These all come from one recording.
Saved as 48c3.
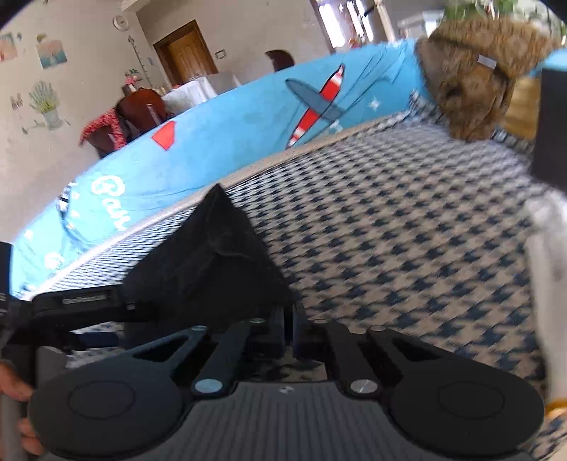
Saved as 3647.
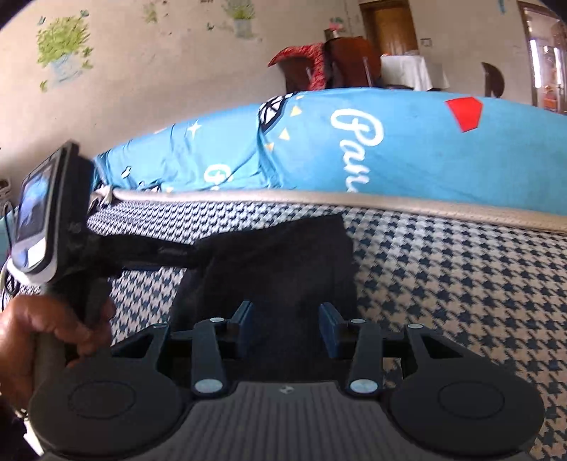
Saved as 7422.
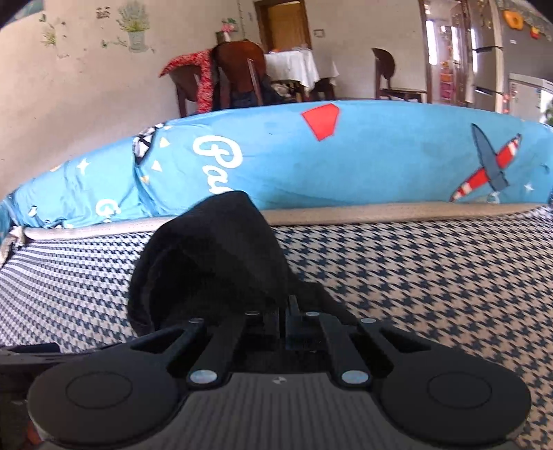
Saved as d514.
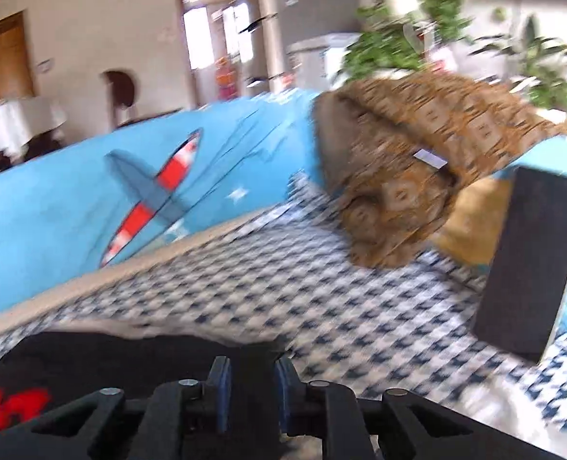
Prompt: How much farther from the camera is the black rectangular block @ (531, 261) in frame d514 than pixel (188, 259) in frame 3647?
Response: 47 mm.

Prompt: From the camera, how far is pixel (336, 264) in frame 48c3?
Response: About 235 mm.

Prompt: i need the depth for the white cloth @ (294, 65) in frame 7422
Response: About 1470 mm.

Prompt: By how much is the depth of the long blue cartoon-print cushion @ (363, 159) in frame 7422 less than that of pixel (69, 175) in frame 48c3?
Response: 1027 mm.

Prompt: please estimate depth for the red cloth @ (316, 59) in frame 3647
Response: About 1240 mm.

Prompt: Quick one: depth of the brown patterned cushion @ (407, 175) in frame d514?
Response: About 305 mm.

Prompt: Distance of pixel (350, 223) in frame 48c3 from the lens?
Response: About 267 mm.

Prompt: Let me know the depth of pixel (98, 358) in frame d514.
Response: About 253 mm.

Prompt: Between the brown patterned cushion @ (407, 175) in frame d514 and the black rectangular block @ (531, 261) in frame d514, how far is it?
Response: About 133 mm.

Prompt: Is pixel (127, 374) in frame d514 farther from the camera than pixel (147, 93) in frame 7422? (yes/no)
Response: No.

